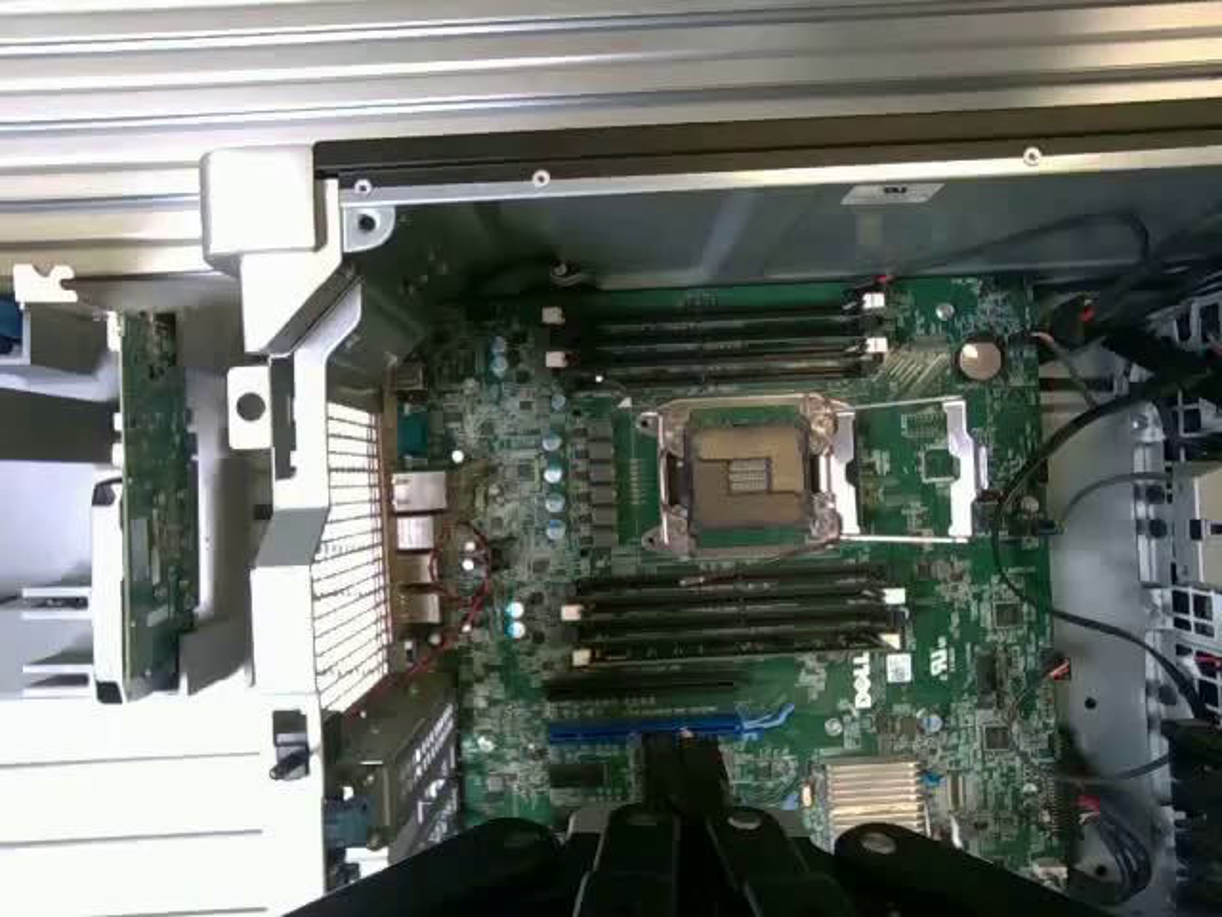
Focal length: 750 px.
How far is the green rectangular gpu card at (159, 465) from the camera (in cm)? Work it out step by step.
Real size ~ 16.4 cm
Edge pixels: (158, 314), (161, 688)
Size in the image = sqrt((161 - 158)**2 + (688 - 314)**2) = 374 px
Distance from the camera = focal length * real size / size in the image = 750 * 16.4 / 374 = 32.9 cm
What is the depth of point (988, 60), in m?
0.377
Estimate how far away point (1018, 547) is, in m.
0.354
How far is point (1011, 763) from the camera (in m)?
0.354
